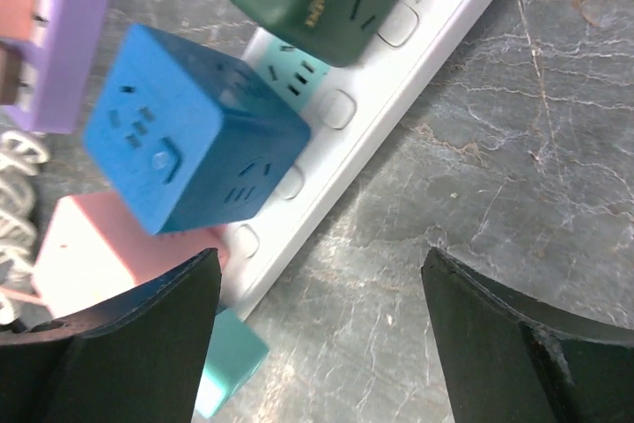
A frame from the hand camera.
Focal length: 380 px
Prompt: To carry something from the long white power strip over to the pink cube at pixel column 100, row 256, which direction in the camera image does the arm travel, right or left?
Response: Left.

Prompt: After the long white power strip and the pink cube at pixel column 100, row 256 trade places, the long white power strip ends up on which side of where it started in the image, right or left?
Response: Left.

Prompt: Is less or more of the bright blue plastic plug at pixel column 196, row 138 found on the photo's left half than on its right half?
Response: More.

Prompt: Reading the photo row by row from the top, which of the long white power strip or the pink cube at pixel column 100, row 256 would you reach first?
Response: The long white power strip.

